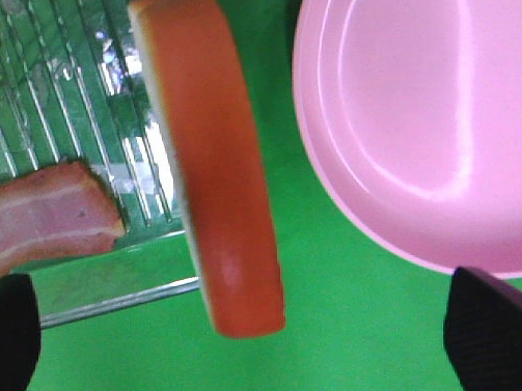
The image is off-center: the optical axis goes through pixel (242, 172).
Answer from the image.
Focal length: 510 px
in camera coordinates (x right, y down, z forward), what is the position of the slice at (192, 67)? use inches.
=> -0.4, -0.9, 4.6
